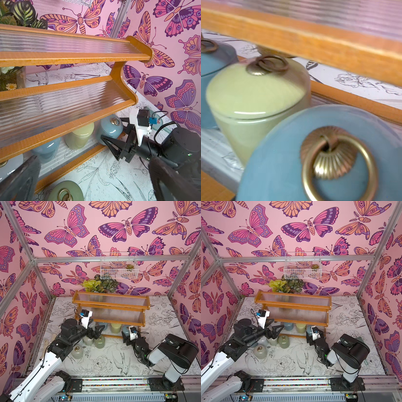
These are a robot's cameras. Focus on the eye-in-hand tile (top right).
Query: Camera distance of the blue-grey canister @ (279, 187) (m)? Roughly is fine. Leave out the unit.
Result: 0.07
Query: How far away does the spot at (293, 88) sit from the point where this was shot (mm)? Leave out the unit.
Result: 130
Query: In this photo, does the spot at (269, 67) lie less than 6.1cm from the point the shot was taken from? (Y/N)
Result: N
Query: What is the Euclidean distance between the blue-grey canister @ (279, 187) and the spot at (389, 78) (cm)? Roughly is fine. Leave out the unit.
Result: 5
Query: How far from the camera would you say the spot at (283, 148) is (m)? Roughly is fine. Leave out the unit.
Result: 0.07
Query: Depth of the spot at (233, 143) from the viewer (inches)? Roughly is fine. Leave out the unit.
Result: 6
